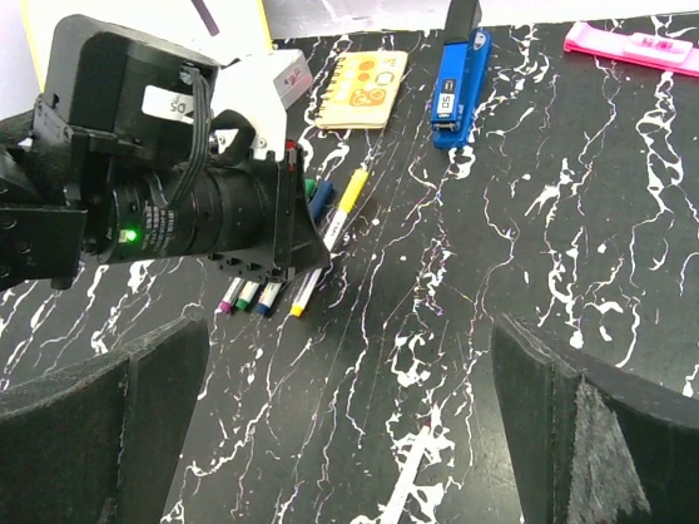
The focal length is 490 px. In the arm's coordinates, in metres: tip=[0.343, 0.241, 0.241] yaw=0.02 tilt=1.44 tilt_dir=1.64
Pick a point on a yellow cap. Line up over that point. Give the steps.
Yellow cap: pixel (358, 178)
Spot straight below the gripper: (470, 455)
Error right in the picture ≈ -0.073 m
Error up in the picture ≈ 0.248 m
Picture right, in the arm's axes = (cos(yaw), sin(yaw)) = (cos(0.02), sin(0.02)) = (1.000, 0.020)
Picture up, in the arm's axes = (-sin(yaw), cos(yaw)) = (-0.020, 1.000)
Move = error right * picture right + error up * picture up = -0.073 * (1.000, 0.020) + 0.248 * (-0.020, 1.000) = (-0.078, 0.247) m
Target = tip + move = (0.343, 0.241) + (-0.078, 0.247) = (0.265, 0.488) m
Length of the move = sqrt((-0.078)^2 + 0.247^2) = 0.259 m
Lined up already (within 0.02 m)? 0.259 >= 0.02, so no
